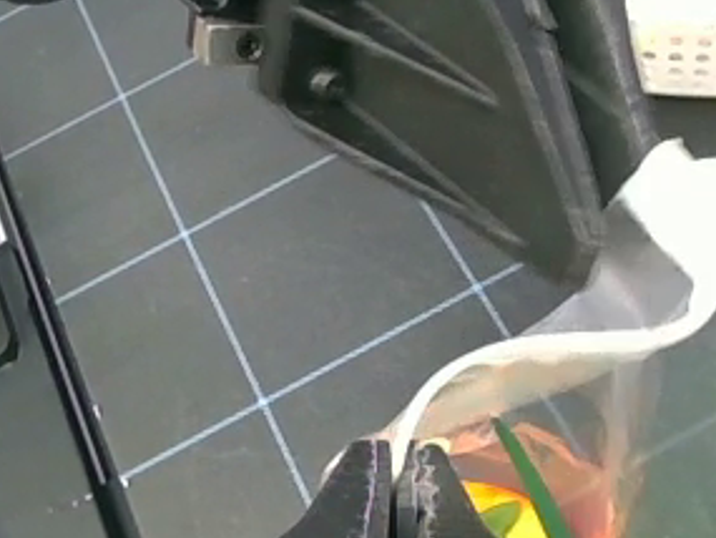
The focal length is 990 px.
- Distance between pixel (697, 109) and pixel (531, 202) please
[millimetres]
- Measured point to point, pixel (697, 109) and pixel (531, 202) are 309 mm apart.
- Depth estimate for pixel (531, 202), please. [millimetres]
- The picture puts pixel (531, 202) at a depth of 181 mm.
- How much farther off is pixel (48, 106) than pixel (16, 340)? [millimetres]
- The difference in camera distance, pixel (48, 106) minus pixel (16, 340), is 80 mm.
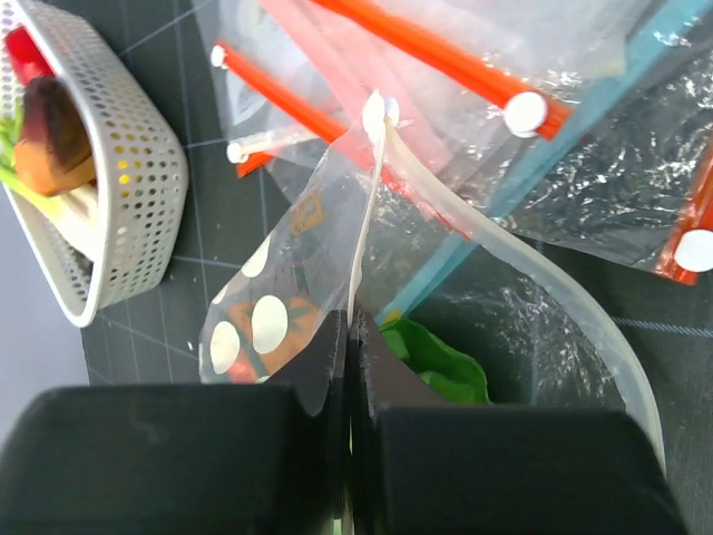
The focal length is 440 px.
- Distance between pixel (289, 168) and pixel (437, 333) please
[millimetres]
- Measured point to point, pixel (289, 168) and pixel (437, 333) are 156 mm apart.
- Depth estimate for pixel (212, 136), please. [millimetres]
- The picture puts pixel (212, 136) at a depth of 372 mm.
